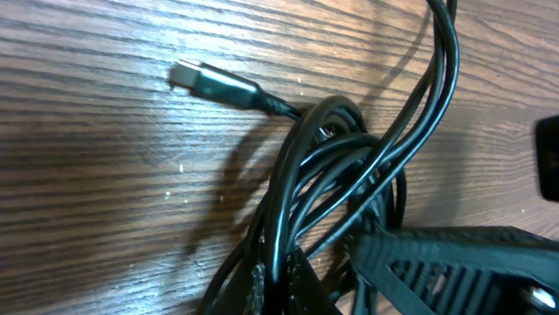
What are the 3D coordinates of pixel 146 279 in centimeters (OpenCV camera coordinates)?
(-4.9, 4.4, 10.2)

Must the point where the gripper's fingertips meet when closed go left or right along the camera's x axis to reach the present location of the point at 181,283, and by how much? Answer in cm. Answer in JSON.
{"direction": "left", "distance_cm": 3.7}

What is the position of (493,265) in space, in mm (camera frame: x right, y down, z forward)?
(80, 41, 106)

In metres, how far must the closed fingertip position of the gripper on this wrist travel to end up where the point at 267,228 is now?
0.02

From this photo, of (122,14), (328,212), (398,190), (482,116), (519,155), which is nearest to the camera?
(122,14)

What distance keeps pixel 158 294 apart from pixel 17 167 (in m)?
0.06

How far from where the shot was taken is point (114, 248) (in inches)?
3.79

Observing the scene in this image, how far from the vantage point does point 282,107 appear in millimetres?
118

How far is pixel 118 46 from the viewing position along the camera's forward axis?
0.09 meters

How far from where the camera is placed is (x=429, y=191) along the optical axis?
17.6 centimetres

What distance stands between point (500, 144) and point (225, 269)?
0.22m

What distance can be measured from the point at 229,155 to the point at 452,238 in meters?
0.10

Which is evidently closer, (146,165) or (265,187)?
(146,165)

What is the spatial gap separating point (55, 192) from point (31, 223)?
0.01 metres

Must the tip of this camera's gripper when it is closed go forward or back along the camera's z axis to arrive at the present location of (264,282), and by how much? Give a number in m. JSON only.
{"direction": "back", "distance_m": 0.022}

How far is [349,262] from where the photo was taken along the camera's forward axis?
14.6cm

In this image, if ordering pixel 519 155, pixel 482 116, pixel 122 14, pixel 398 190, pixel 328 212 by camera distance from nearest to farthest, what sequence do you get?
pixel 122 14, pixel 328 212, pixel 398 190, pixel 482 116, pixel 519 155

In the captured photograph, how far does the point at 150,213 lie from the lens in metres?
0.10

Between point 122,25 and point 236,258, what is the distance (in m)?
0.09

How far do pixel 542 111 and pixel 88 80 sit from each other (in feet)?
1.06

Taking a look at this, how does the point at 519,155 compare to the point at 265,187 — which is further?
the point at 519,155

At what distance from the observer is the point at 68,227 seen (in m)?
0.09

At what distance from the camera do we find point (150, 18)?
0.307 ft

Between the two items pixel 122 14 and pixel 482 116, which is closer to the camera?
pixel 122 14

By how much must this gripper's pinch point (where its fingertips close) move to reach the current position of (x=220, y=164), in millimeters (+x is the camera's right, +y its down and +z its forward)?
(-22, -31, 15)

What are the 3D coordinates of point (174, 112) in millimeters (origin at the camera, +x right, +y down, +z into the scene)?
(-38, -16, 100)

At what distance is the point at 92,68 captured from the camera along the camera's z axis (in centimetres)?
8.8
